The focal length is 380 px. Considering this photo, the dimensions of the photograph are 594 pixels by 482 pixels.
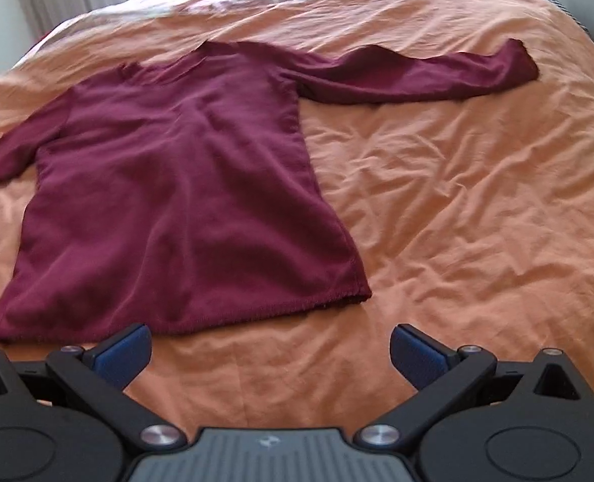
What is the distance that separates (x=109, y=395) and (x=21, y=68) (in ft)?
3.000

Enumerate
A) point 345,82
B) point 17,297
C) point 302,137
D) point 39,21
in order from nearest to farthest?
1. point 17,297
2. point 302,137
3. point 345,82
4. point 39,21

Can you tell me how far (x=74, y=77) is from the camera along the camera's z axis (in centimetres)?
57.4

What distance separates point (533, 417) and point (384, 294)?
0.281 m

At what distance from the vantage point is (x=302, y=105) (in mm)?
514

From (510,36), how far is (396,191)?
45.8 cm

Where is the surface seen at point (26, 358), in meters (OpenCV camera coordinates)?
(-0.255, 0.115, 0.276)

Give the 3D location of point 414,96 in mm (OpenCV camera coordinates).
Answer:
(172, -206, 492)

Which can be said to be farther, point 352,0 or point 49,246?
point 352,0

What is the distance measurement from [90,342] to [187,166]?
0.229 metres

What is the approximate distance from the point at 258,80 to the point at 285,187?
0.249 m

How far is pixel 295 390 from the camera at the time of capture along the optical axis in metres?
0.275

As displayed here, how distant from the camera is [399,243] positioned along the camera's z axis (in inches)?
14.79

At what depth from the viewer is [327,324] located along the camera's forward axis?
1.017 ft

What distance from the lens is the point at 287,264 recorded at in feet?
1.121

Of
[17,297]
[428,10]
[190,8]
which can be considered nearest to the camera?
[17,297]

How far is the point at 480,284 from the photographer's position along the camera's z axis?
0.330 m

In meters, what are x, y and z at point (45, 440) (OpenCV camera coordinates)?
(-0.042, 0.034, 0.046)

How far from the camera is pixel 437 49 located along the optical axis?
1.864 feet

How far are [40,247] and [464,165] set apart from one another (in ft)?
1.722

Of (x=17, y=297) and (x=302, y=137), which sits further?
(x=302, y=137)

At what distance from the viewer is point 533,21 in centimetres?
56.1

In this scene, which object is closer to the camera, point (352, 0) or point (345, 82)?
point (345, 82)
